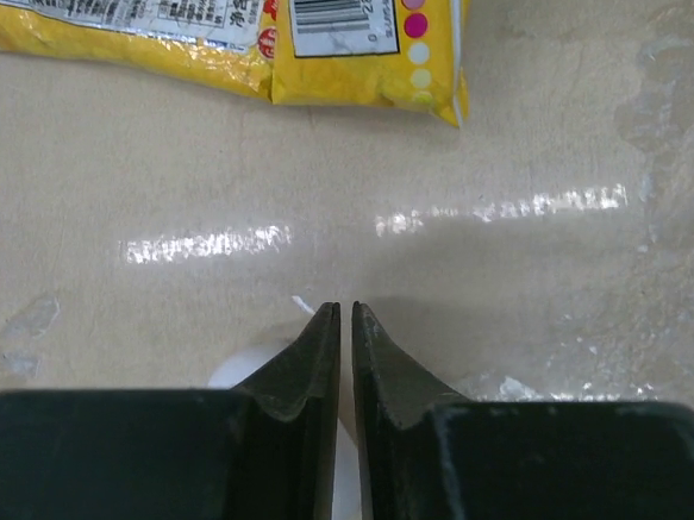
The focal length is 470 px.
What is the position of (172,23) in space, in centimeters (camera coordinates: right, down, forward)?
(-5.8, -7.8, 15.3)

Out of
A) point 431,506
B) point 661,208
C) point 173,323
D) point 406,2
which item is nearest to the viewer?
point 431,506

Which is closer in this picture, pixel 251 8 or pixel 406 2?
pixel 406 2

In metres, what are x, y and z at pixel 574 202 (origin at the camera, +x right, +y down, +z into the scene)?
(0.075, -0.019, 0.152)

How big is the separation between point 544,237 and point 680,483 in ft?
0.440

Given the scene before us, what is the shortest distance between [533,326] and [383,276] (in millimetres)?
53

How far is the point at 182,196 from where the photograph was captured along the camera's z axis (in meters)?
0.179

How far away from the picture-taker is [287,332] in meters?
0.172

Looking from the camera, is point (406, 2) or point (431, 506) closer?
point (431, 506)

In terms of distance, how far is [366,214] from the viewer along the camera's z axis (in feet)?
0.543

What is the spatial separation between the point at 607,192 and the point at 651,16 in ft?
0.188

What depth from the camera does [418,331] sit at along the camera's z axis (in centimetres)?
16.3

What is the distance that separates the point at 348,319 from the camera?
0.168 m

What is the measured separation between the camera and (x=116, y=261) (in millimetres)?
185

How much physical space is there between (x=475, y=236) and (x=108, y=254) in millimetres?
141

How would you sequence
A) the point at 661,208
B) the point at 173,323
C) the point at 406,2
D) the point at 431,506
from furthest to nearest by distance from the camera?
the point at 173,323, the point at 661,208, the point at 406,2, the point at 431,506

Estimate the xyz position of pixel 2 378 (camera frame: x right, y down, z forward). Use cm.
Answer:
(-14.6, 5.0, 19.7)

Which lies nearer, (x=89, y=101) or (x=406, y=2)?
(x=406, y=2)

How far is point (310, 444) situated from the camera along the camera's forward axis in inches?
2.18

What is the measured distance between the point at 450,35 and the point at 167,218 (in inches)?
4.79

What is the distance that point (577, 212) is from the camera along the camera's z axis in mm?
152

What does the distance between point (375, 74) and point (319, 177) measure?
0.169 ft

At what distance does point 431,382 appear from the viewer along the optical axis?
85 millimetres
